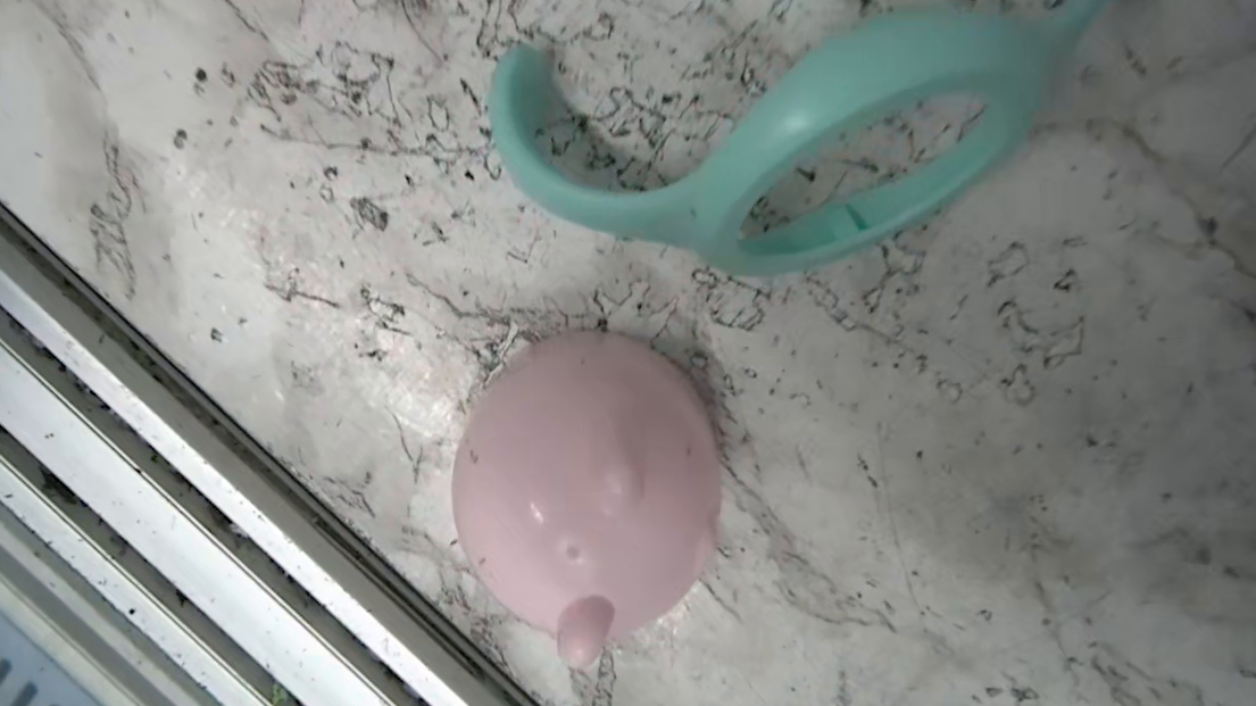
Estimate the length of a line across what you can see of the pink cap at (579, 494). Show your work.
True size: about 6.6 cm
Opposite edges: (478, 576), (701, 397)
Apparent size = sqrt((701 - 478)^2 + (576 - 397)^2) = 286 px
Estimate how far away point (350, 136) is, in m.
0.201
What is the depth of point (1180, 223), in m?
0.179
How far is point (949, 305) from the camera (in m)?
0.190
